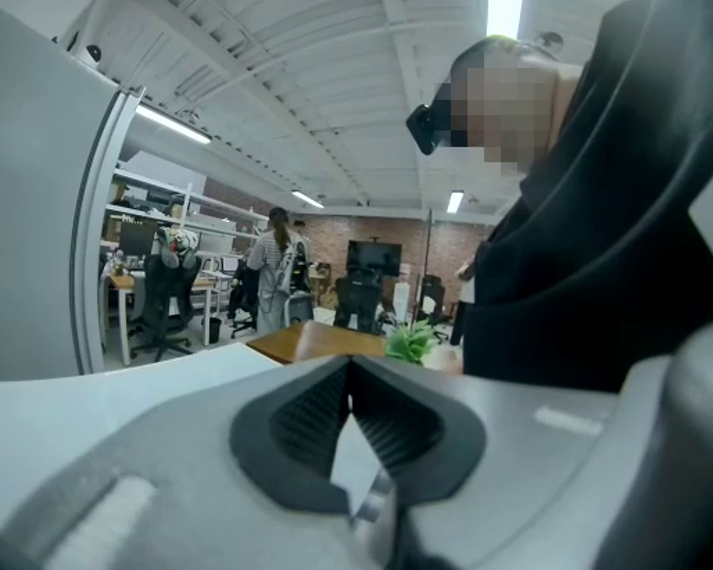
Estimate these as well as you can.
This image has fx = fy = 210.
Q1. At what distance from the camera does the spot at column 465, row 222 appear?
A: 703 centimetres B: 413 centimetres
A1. B: 413 centimetres

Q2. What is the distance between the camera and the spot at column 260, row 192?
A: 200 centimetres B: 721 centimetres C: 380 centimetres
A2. C: 380 centimetres

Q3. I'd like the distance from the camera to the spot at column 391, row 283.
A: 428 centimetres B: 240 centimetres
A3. A: 428 centimetres

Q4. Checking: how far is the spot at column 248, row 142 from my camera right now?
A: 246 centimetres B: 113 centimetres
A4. A: 246 centimetres

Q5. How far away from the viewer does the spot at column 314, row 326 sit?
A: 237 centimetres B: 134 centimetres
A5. B: 134 centimetres

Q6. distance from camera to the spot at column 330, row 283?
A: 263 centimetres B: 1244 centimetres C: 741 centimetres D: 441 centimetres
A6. D: 441 centimetres

